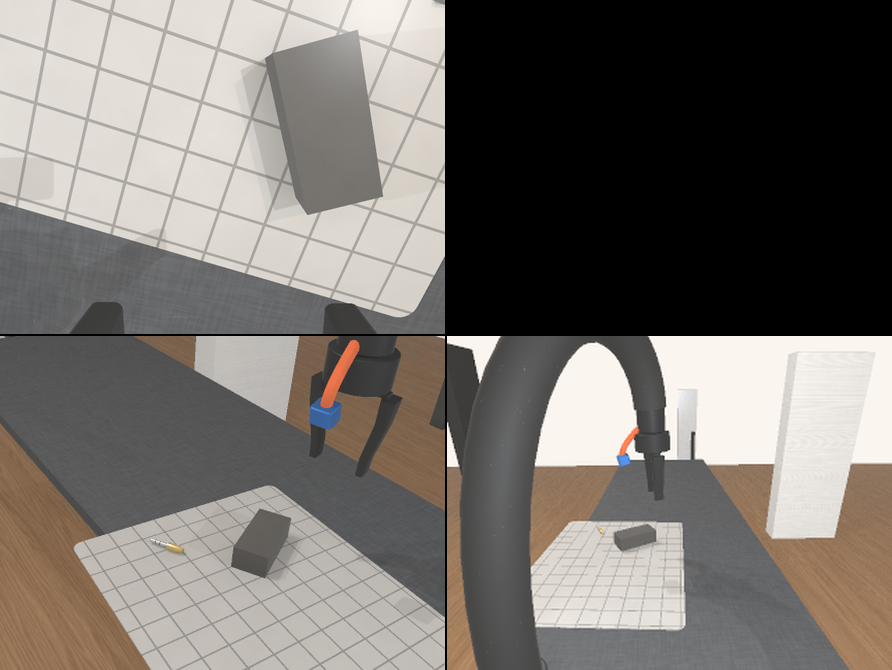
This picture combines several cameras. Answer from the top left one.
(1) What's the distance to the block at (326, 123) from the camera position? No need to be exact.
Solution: I'd say 21 cm.
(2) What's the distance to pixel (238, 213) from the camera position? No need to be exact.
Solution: I'd say 27 cm.
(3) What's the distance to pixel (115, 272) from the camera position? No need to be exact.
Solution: I'd say 28 cm.
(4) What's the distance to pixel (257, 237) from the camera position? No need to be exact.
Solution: I'd say 27 cm.
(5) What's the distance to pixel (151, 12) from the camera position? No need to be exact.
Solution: I'd say 23 cm.
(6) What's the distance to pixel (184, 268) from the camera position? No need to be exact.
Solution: I'd say 28 cm.
